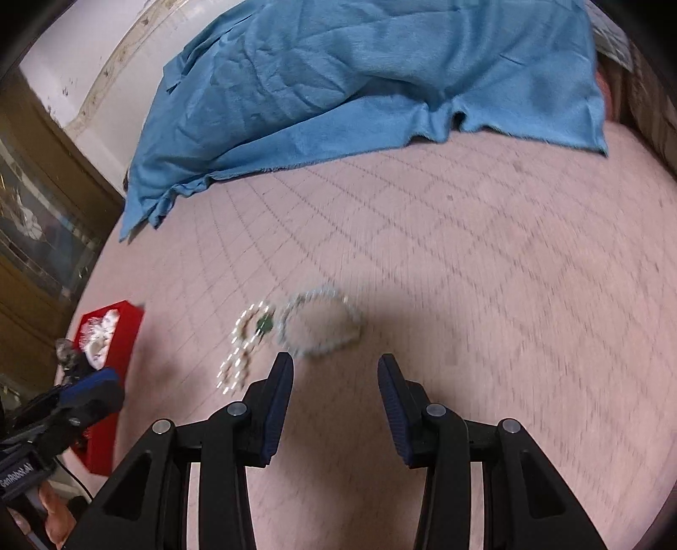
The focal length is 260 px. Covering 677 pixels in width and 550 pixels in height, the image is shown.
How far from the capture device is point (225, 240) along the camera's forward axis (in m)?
0.284

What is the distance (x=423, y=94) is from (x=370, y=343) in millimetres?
319

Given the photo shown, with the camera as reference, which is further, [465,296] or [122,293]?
[122,293]

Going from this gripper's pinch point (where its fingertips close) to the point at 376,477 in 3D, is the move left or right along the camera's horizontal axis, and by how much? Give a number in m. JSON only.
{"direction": "right", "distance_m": 0.023}

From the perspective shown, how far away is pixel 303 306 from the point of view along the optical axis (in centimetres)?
19.6

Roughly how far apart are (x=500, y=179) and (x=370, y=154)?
14.9 centimetres

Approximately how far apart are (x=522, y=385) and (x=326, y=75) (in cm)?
37.8

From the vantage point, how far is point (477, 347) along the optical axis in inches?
5.28

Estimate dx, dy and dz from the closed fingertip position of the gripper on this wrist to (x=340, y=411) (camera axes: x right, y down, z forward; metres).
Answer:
(0.003, 0.035, 0.018)

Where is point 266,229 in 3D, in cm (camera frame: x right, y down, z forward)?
(-7.0, -6.6, 26.2)

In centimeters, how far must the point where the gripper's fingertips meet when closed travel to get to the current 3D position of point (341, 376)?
3.4

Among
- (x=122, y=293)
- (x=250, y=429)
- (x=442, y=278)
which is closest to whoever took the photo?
(x=250, y=429)

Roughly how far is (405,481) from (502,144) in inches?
12.53

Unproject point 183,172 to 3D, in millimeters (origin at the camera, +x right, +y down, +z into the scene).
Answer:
(-310, -247, 428)

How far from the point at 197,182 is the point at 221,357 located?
1.357ft

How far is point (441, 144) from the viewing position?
0.779 ft

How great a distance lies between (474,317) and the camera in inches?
5.65

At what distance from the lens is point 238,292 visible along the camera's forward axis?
23.0 centimetres

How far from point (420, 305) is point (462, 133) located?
0.749ft

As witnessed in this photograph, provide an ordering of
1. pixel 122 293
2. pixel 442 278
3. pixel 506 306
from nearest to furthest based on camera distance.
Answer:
pixel 506 306 → pixel 442 278 → pixel 122 293

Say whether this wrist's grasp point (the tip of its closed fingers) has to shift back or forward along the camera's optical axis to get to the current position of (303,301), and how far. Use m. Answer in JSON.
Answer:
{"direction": "forward", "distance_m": 0.069}

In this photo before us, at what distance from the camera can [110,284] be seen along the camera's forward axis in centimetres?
41.1

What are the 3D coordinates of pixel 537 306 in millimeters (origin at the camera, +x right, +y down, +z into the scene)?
(129, 8, 127)

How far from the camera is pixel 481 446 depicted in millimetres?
62

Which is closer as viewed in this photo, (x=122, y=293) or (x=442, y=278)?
(x=442, y=278)

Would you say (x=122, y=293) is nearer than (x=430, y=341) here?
No

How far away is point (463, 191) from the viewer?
194 millimetres
